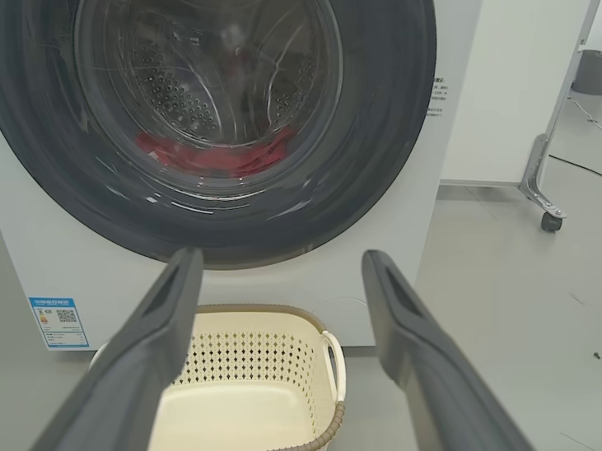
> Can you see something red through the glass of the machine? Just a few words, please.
Yes, red fabric inside.
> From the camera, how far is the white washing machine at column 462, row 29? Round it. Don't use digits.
forty centimetres
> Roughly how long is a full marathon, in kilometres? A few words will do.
About 42 kilometres
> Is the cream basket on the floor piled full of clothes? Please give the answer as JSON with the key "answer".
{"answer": "no"}
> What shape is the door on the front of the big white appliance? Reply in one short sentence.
The door is round.
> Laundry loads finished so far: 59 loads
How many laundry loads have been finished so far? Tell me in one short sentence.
So far, 59 loads have been finished.
